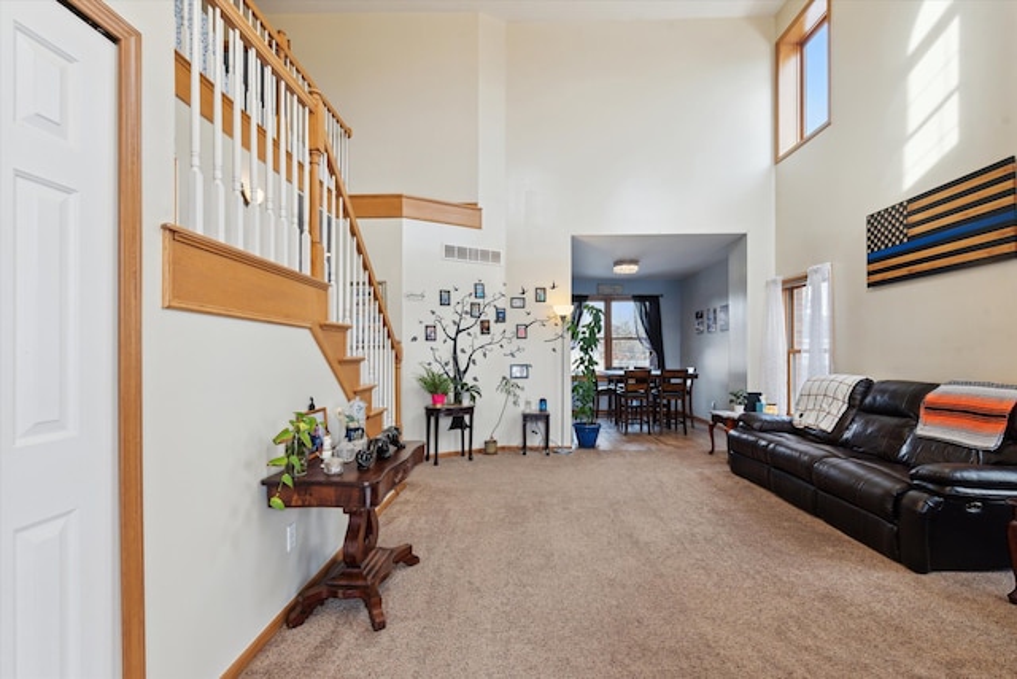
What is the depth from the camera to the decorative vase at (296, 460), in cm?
211.7
